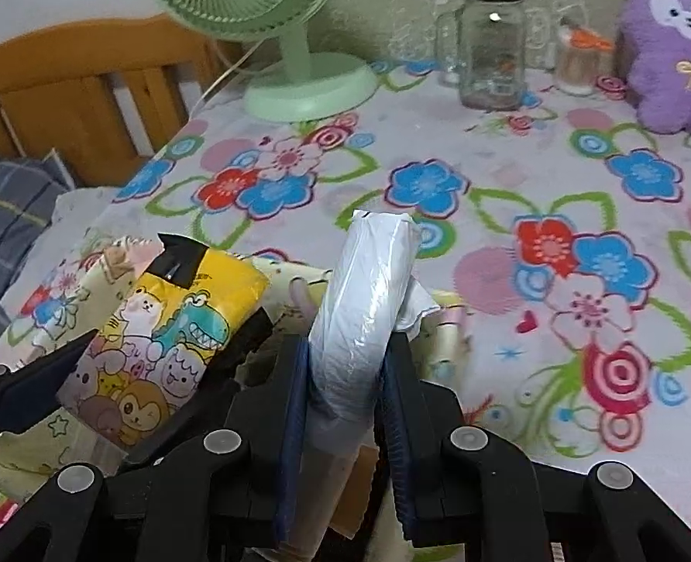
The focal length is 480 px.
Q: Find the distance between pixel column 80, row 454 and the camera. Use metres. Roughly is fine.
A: It's roughly 0.22 m from the lens.
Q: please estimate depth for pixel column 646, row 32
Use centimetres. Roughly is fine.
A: Roughly 40 cm from the viewpoint.
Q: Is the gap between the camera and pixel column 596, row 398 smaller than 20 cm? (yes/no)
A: No.
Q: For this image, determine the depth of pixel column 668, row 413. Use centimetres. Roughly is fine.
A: Looks like 24 cm.
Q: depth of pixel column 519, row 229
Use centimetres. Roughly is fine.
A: 36 cm or so.
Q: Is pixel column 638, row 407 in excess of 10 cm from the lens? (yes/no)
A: Yes.
